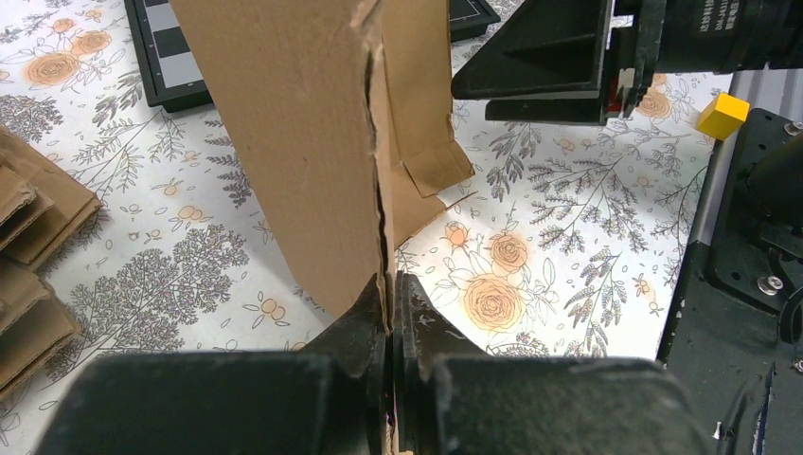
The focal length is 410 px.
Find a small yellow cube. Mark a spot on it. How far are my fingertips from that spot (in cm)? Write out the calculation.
Where the fingertips would meet: pixel (397, 283), depth ≈ 14.9 cm
Small yellow cube: pixel (723, 116), depth ≈ 34.5 cm
Forward = object depth − fingertip depth = 34.5 − 14.9 = 19.6 cm
Right of the fingertips ≈ 27.7 cm
Down from the fingertips ≈ -11.8 cm
Straight-line distance = √(forward² + right² + down²) = √(19.6² + 27.7² + (-11.8)²) = 35.9 cm
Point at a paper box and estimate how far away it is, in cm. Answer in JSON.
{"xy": [327, 71], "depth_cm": 9.5}
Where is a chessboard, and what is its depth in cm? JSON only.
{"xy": [174, 84], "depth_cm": 31.8}
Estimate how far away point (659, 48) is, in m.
0.21
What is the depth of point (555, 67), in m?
0.20
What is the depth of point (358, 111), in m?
0.10
